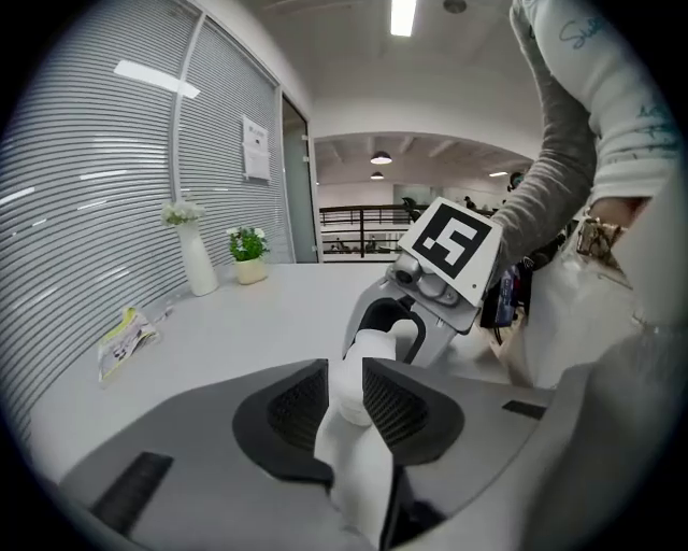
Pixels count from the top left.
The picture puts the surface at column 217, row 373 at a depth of 0.19m.
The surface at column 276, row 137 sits 1.23m from the camera.
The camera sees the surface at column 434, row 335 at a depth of 0.13m.
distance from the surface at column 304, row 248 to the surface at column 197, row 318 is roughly 2.39m
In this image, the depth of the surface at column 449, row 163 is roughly 3.80m.
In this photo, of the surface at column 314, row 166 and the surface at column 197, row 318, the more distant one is the surface at column 314, row 166.
